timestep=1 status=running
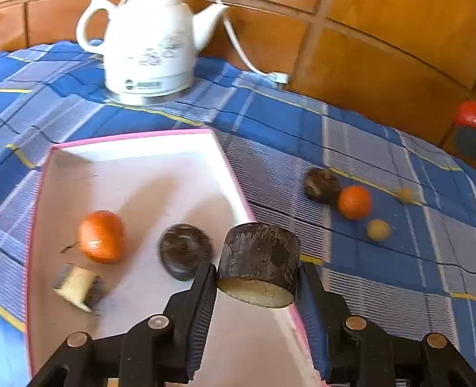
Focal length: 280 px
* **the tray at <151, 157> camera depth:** 30 cm
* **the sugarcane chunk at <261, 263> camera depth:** 11 cm
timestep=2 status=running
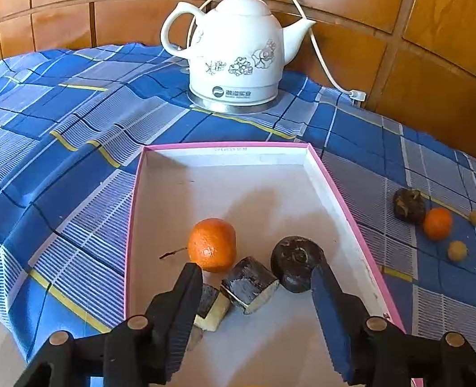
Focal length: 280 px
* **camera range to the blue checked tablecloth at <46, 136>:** 30 cm
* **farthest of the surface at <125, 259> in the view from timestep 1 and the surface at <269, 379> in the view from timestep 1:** the surface at <125, 259> in the view from timestep 1
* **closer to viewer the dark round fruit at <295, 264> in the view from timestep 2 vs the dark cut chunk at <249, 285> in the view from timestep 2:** the dark cut chunk
